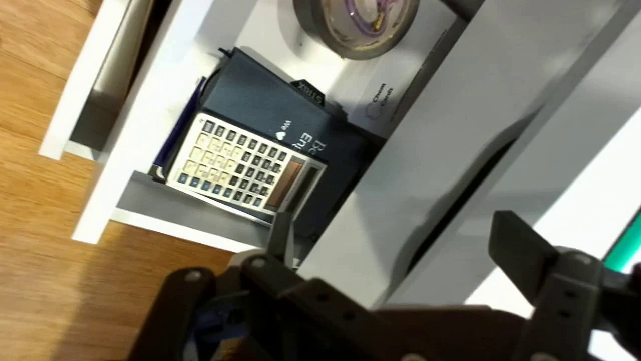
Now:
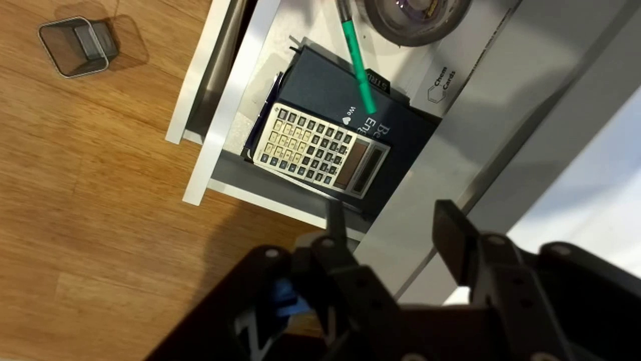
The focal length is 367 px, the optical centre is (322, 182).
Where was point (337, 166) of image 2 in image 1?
[269, 186]
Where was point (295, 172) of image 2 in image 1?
[220, 194]
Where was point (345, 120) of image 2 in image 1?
[279, 135]
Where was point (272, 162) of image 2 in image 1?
[192, 183]
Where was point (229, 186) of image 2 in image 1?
[137, 214]
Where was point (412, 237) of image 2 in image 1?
[368, 268]
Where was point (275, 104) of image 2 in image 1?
[199, 115]
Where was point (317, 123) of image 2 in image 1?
[249, 138]
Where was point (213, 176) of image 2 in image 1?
[115, 203]
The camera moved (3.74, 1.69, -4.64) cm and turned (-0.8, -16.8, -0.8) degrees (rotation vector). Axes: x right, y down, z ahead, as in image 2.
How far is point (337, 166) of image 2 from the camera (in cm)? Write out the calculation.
Match in image 1: (269, 186)
Lens distortion: small
Corrected for the turn = (269, 186) rotated by (0.8, 16.8, 0.8) degrees = (377, 181)
Parallax in x = 377 − 337 = 40 px
Pixels from centre = 377 − 322 = 55 px
Depth = (focal length × move right − pixels from centre × move ahead) / parallax = (367 × 3.74 − 55 × (-4.64)) / 40 = (1372.58 − (-255.2)) / 40 = 1627.78 / 40 = 40.7 cm
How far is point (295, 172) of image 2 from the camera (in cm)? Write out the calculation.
Match in image 1: (220, 194)
Lens distortion: small
Corrected for the turn = (220, 194) rotated by (0.8, 16.8, 0.8) degrees = (330, 188)
Parallax in x = 330 − 295 = 35 px
Pixels from centre = 330 − 322 = 8 px
Depth = (focal length × move right − pixels from centre × move ahead) / parallax = (367 × 3.74 − 8 × (-4.64)) / 35 = (1372.58 − (-37.12)) / 35 = 1409.7 / 35 = 40.3 cm
